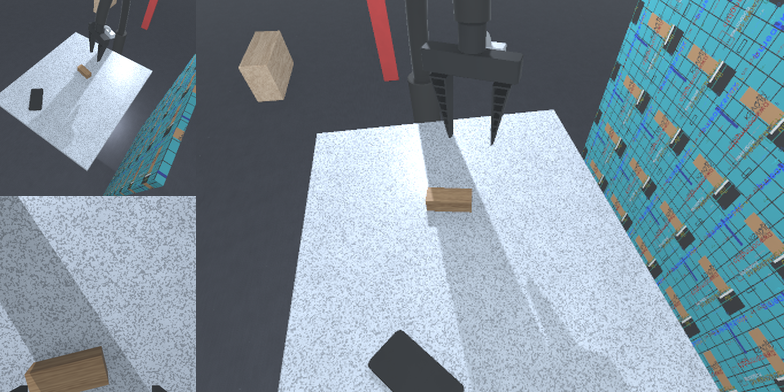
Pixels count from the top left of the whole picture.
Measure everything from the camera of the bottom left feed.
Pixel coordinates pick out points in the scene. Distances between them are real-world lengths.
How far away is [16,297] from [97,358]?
132 millimetres

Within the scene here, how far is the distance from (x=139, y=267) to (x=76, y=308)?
10.0cm

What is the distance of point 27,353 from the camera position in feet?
0.929

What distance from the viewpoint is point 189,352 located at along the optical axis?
281 mm

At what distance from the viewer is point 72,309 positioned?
277 millimetres

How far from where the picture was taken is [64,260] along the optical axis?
272 millimetres

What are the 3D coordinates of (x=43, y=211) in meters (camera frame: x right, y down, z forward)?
(-0.069, -0.106, 0.267)

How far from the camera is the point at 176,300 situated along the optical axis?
0.901 feet

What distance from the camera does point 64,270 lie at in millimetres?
273

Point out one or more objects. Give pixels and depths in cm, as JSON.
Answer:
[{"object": "block", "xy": [69, 372], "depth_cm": 24.9}]

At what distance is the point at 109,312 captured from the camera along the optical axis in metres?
0.277

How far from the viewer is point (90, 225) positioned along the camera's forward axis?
26.8cm

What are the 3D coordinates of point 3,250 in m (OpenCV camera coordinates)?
(-0.122, -0.056, 0.272)

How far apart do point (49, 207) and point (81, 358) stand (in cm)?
19.6

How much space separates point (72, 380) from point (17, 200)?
9.26 inches
